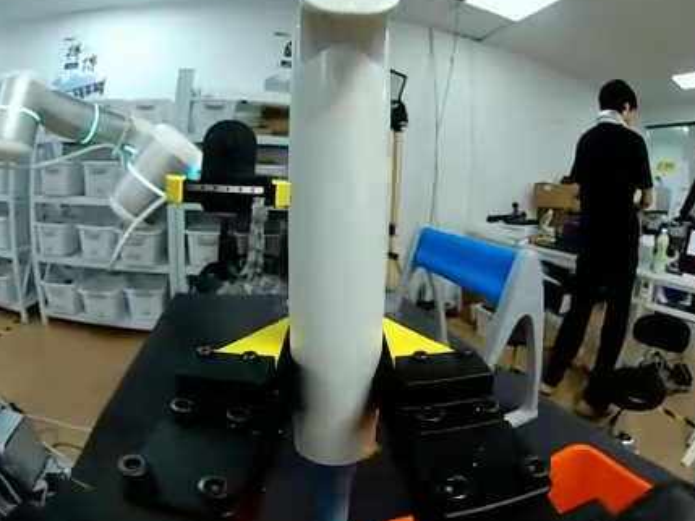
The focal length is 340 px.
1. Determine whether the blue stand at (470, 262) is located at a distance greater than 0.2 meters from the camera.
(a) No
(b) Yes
(b) Yes
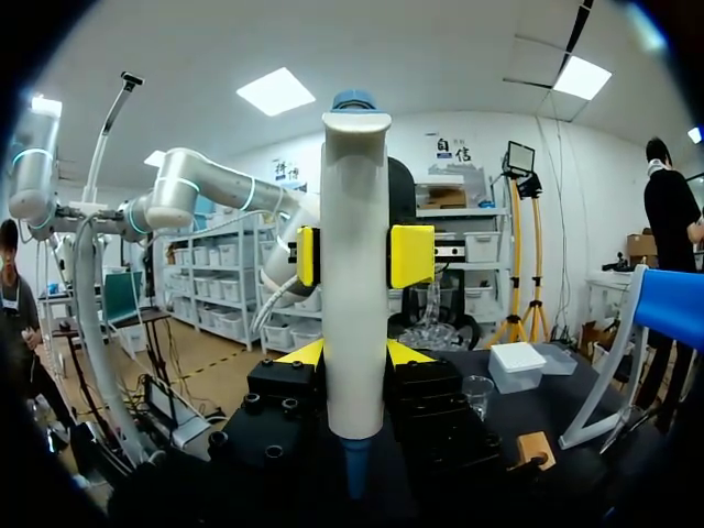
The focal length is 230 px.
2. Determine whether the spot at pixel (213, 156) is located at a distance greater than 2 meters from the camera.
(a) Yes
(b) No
(a) Yes
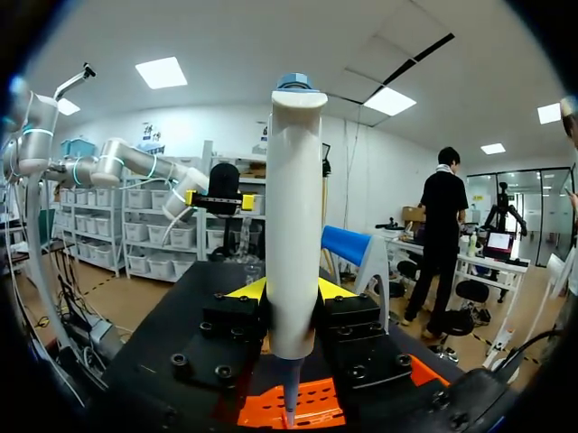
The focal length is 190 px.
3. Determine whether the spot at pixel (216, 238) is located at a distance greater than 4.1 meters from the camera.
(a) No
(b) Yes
(a) No
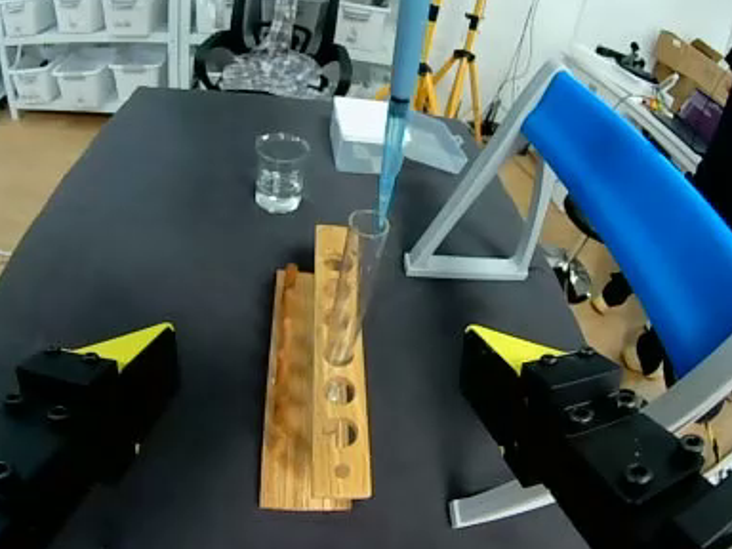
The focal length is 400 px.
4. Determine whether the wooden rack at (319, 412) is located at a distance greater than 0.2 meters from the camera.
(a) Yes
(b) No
(a) Yes
